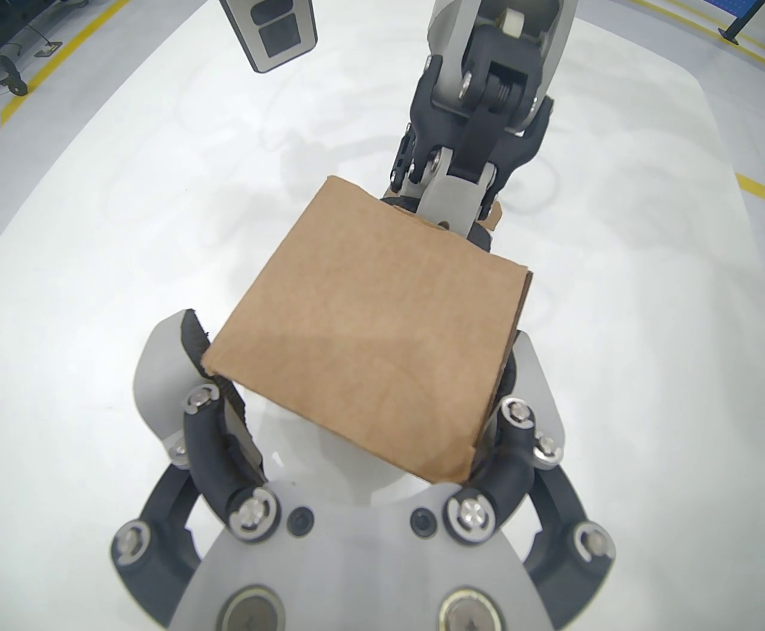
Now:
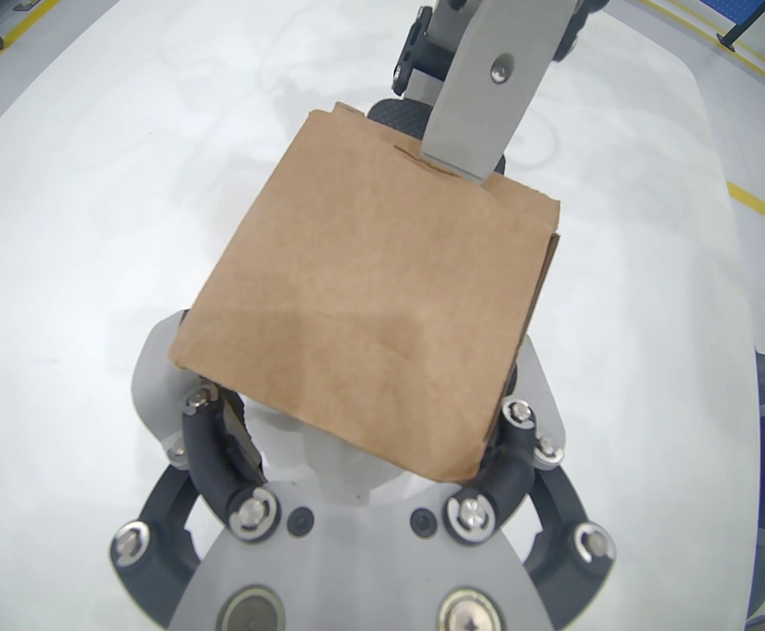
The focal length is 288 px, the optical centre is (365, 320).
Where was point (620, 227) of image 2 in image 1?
[629, 253]
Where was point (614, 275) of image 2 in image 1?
[625, 303]
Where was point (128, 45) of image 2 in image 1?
[147, 112]
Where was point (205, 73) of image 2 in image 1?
[221, 137]
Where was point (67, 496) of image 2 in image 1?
hidden
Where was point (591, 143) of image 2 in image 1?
[594, 170]
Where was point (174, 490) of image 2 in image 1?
on the gripper
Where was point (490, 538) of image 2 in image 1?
on the gripper
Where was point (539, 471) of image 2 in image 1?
on the gripper
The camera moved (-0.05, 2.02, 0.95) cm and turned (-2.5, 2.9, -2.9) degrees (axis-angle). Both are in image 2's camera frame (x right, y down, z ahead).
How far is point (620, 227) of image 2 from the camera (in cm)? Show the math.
In image 1: (629, 253)
Lens distortion: too large to triangulate
Depth ≈ 20.8 cm
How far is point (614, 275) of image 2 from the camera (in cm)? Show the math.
In image 1: (625, 303)
Lens distortion: too large to triangulate
Depth ≈ 19.4 cm
